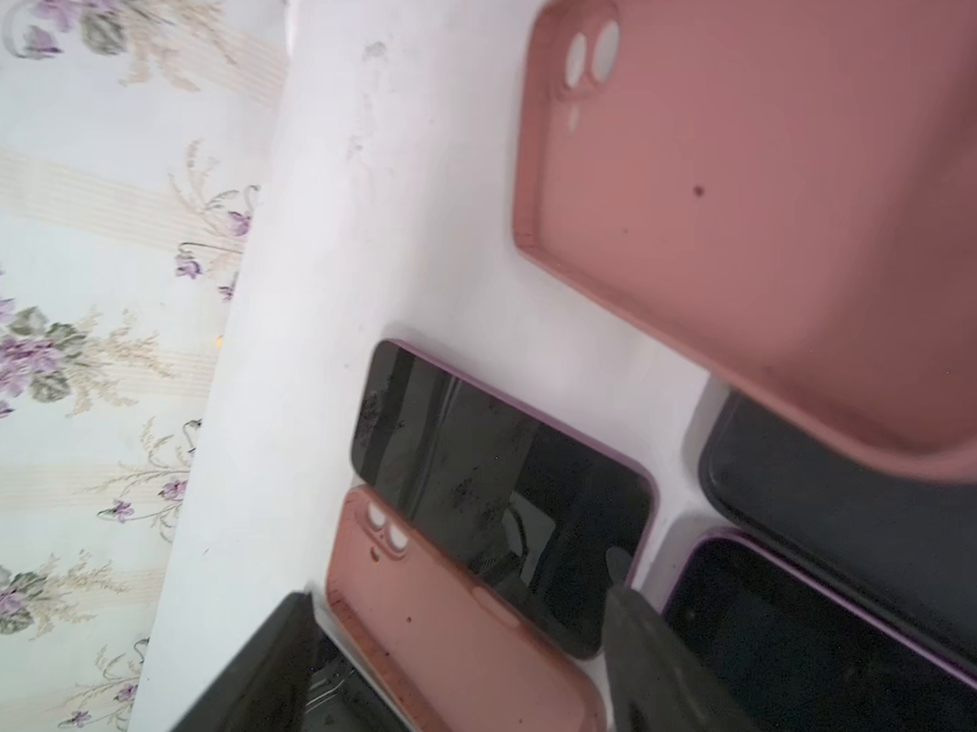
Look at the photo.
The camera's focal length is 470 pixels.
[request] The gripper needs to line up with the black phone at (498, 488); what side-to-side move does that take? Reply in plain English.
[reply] Measured left/right from the fingertips, the black phone at (498, 488) sits 15 millimeters to the right.
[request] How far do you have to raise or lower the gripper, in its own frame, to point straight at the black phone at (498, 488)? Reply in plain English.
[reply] In gripper coordinates, the vertical correction needed to align with the black phone at (498, 488) is 48 millimeters down.
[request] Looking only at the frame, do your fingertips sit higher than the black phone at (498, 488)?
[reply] No.
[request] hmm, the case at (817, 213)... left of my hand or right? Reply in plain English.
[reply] With respect to the fingers, the case at (817, 213) is located on the right.
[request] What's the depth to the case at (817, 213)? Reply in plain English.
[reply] The case at (817, 213) sits 74 millimeters from the camera.
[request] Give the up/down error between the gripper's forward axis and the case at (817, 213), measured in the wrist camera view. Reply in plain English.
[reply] Relative to where the jaws point in the wrist view, the case at (817, 213) is 73 millimeters up.
